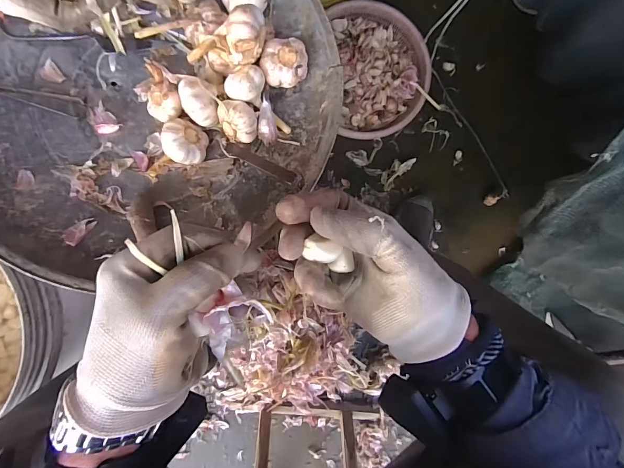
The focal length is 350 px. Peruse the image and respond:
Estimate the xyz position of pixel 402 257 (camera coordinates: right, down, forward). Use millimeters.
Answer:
(62, 16, 237)

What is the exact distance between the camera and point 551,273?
0.56 metres

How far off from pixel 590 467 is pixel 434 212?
0.59 metres

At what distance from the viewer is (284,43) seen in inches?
14.04

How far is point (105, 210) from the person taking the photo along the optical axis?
37.0 centimetres

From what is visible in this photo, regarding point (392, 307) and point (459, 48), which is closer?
point (392, 307)

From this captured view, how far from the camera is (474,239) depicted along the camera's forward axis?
2.624 feet

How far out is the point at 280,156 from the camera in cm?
38.5

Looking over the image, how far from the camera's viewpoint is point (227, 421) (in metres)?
0.75

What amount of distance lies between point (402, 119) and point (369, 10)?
224 mm

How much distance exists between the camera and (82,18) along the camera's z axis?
296 millimetres

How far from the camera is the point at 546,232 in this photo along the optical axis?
0.51 meters

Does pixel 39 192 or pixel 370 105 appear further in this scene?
pixel 370 105

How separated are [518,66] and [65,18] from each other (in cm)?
81.6

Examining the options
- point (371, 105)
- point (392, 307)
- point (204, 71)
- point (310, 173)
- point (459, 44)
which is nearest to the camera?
point (392, 307)

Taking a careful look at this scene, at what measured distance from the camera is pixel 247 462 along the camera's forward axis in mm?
748

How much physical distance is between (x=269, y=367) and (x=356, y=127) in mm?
512

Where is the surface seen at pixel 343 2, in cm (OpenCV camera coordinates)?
(6.1, -45.5, 68.3)

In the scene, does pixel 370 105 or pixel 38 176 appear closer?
pixel 38 176

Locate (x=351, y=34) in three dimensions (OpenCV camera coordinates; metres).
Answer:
(0.080, -0.404, 0.702)

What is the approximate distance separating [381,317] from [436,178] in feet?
2.00

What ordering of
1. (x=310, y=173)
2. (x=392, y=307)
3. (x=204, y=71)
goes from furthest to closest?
(x=204, y=71), (x=310, y=173), (x=392, y=307)

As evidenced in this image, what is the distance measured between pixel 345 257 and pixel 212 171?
206 mm
